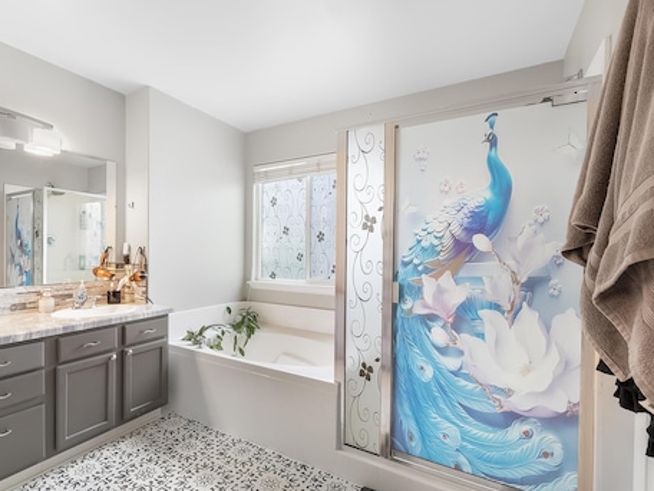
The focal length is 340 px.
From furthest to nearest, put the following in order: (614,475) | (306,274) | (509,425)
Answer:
(306,274) > (509,425) > (614,475)

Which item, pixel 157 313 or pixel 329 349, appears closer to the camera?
pixel 157 313

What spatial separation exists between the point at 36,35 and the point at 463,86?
2999 mm

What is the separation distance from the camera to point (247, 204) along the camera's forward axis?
3722mm

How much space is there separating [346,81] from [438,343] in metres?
2.04

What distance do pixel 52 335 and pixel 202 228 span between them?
1.62 metres

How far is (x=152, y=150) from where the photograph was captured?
2.64 metres

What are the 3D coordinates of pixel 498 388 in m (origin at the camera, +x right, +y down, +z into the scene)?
(0.74, 0.64, 1.62)

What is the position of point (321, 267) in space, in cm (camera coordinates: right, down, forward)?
(-9, 23, 341)

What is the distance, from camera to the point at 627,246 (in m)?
0.69

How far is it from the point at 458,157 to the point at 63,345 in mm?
2357

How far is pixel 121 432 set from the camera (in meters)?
2.14

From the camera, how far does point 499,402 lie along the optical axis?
162 centimetres

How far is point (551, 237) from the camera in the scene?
1.57m

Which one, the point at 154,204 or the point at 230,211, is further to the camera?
the point at 230,211

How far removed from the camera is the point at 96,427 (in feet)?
6.34

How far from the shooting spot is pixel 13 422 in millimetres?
1541

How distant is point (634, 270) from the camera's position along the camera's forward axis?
29.1 inches

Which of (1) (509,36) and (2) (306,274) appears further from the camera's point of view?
(2) (306,274)

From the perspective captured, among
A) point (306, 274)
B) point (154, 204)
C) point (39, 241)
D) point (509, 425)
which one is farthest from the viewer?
point (306, 274)

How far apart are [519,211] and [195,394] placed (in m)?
2.34

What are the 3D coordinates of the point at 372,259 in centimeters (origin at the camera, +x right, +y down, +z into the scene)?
(22, 8, 187)

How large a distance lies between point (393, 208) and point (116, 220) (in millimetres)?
2274
